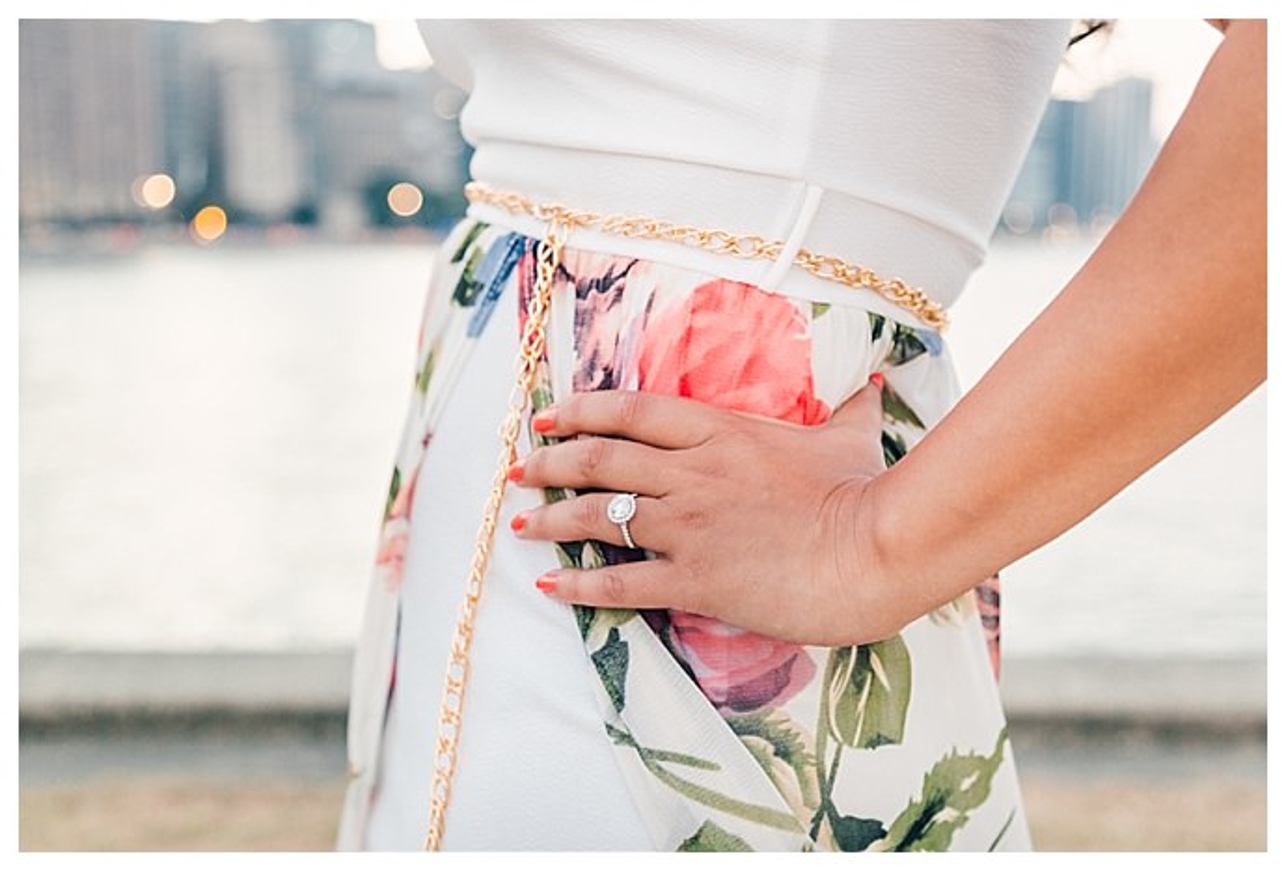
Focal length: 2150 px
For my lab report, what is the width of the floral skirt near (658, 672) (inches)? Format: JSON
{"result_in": 15.2}
